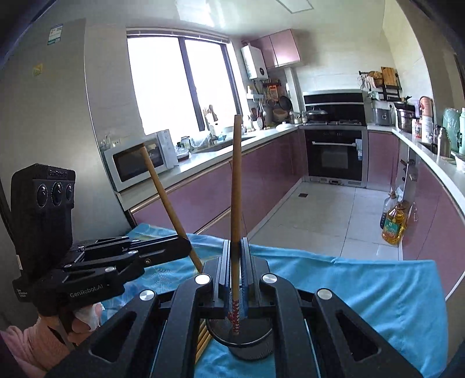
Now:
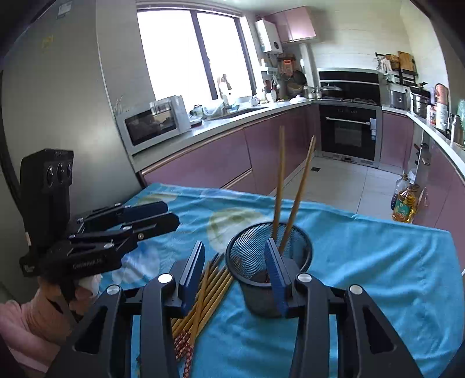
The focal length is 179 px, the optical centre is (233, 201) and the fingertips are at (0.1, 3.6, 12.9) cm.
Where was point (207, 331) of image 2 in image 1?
[196, 370]
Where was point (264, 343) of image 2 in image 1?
out of view
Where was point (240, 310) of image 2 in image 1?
[224, 354]
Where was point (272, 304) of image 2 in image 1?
[253, 347]
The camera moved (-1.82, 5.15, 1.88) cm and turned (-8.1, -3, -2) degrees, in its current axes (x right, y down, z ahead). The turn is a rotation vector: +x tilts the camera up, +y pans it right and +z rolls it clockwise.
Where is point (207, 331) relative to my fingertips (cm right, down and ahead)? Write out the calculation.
Match in image 1: (196, 370)
Lens distortion: too large to triangulate
Estimated depth ~ 18.2 cm
Right of the camera ~ -3.3 cm
Down from the camera ~ 16.6 cm
Offset = (right, down, depth) - fingertips = (-3.3, 16.6, 18.2) - (0.1, 3.6, 12.9) = (-3.4, 13.0, 5.3) cm
Between the fingers? no
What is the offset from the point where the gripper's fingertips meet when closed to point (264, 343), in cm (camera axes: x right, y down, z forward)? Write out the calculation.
Match in image 1: out of view, so can't triangulate
Estimated depth ~ 15.7 cm
Right of the camera ~ 3.5 cm
Down from the camera ~ 16.5 cm
Offset = (right, down, depth) - fingertips = (3.5, 16.5, 15.7) - (0.1, 3.6, 12.9) = (3.4, 12.9, 2.8) cm
Between the fingers? no
